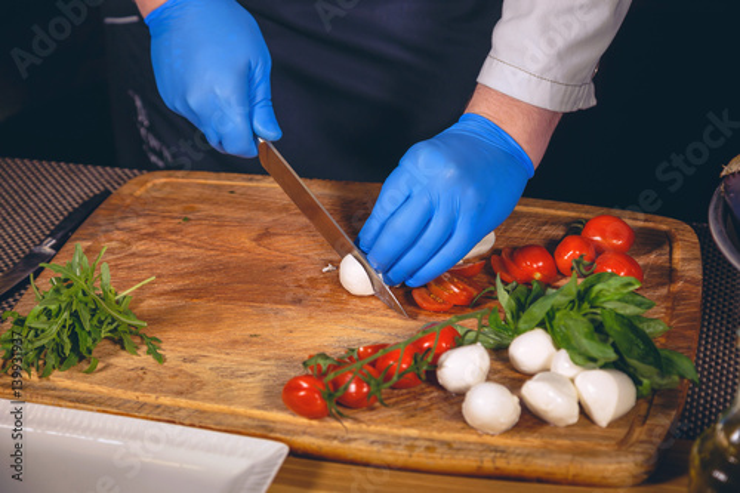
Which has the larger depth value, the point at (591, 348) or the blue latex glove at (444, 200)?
the blue latex glove at (444, 200)
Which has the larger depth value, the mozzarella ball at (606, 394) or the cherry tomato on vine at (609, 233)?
the cherry tomato on vine
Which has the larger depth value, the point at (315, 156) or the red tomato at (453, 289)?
the point at (315, 156)
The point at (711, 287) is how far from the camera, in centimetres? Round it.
75 centimetres
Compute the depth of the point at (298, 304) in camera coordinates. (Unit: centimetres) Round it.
73 centimetres
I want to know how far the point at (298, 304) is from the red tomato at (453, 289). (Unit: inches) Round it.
4 inches
